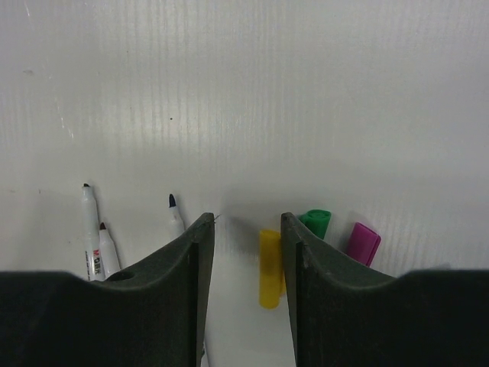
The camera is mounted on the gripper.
Which direction, left or right in the image, do you nudge the yellow cap near (270, 250) to move it farther from the magenta cap near (364, 242)?
[a] right
[b] left

[b] left

With the camera looking straight north, which compass direction, east or west, leads from the yellow cap near (270, 250) toward the magenta cap near (364, 242)?
[a] west
[b] east

[b] east

